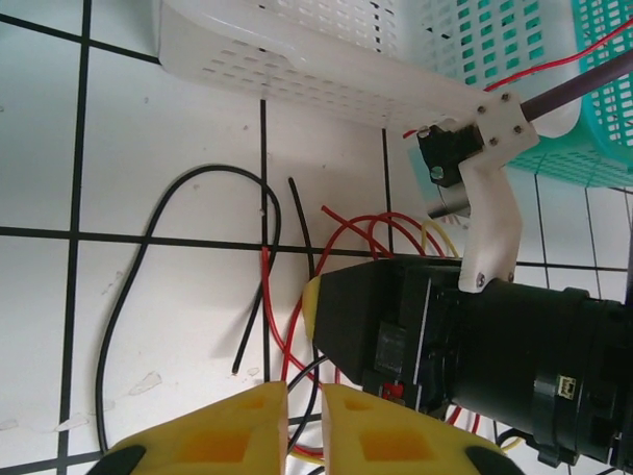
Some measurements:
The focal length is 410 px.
> Suppose you trimmed away the left half of the picture. Would most of the teal basket located at [604, 148] remain?
yes
> Nudging the teal basket located at [604, 148] so it sits nearer the image's vertical centre line means moving it which way, right or left?
left
